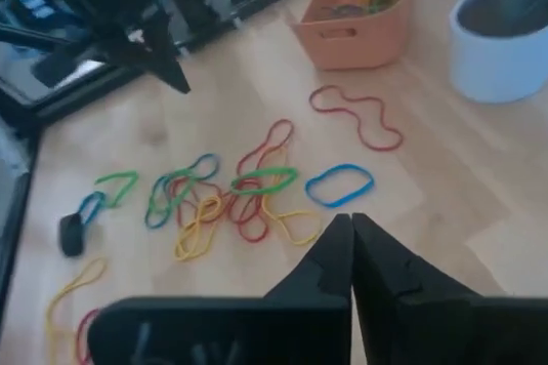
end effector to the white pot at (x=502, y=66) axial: 8.8in
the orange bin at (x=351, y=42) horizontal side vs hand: right
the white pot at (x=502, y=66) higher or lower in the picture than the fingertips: higher
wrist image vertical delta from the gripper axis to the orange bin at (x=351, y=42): 2.7in up
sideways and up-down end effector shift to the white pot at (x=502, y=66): 6.3in to the right; 1.8in up
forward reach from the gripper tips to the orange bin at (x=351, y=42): 12.6in
